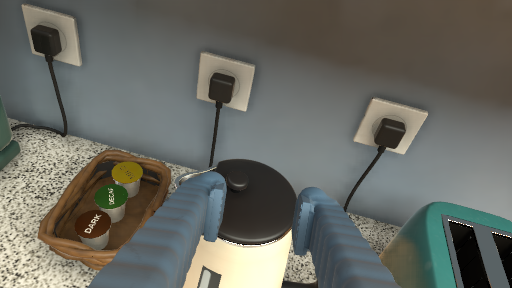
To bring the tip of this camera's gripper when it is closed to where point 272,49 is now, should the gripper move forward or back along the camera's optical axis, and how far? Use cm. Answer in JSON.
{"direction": "forward", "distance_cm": 24.8}

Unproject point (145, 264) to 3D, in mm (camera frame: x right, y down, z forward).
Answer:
(-38, 41, 131)

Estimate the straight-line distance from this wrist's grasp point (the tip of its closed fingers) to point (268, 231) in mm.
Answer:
96

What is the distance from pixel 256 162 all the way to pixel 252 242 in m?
0.111

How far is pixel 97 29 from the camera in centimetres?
58.3

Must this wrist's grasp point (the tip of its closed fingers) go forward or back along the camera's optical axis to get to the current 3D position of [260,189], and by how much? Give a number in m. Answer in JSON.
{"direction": "forward", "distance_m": 0.123}

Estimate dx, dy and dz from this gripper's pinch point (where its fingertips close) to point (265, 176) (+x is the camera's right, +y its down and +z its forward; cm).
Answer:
(0.9, -1.5, 14.1)

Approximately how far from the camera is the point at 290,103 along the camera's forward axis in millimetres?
597

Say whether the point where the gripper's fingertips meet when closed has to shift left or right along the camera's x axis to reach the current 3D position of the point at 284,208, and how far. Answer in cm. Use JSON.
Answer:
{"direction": "right", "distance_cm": 2.8}

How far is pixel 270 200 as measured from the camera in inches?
16.27

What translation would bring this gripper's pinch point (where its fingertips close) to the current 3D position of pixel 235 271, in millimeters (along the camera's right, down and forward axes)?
(-24, 81, 104)

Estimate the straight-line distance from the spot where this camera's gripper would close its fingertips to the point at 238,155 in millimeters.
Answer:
393

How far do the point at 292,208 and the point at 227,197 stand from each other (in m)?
0.072

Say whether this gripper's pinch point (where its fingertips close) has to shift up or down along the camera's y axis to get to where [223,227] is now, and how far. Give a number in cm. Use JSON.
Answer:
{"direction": "down", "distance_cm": 3.1}

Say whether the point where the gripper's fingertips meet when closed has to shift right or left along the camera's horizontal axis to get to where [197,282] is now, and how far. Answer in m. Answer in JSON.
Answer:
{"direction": "left", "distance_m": 0.068}

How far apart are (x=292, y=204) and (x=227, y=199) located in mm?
72

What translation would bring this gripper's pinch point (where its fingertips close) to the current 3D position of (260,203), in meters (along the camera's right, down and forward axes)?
(0.002, 0.011, 0.109)

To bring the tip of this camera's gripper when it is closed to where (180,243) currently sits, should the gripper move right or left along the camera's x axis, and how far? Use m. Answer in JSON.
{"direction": "left", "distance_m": 0.034}

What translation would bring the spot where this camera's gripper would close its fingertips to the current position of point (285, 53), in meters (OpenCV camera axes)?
(0.040, -0.182, 0.247)

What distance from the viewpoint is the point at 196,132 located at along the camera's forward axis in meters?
0.674
